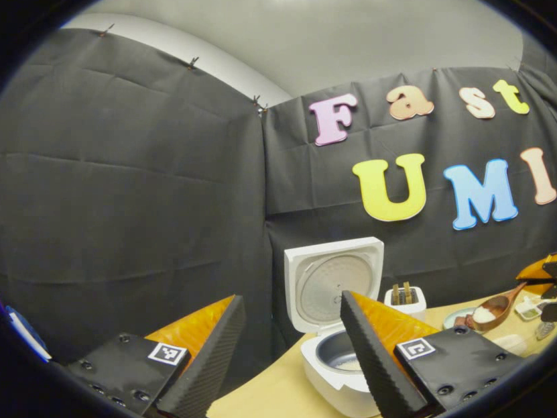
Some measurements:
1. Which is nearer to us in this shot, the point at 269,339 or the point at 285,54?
the point at 269,339
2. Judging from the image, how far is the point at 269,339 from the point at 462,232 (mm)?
about 1200 millimetres
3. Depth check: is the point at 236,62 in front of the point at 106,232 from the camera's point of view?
no
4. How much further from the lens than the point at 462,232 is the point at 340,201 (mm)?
about 363 millimetres
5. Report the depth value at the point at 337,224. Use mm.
about 1017 millimetres
